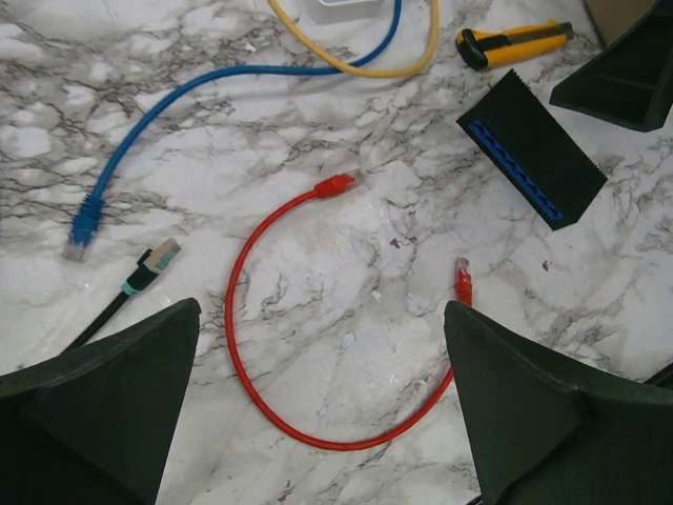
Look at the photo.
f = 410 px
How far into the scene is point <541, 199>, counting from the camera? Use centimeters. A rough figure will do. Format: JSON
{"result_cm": 36}
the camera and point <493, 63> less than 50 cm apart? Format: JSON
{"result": true}
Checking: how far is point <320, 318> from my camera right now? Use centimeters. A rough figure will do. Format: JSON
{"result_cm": 31}
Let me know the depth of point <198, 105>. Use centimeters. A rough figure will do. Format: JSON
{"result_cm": 31}
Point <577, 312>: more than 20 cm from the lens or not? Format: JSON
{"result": true}
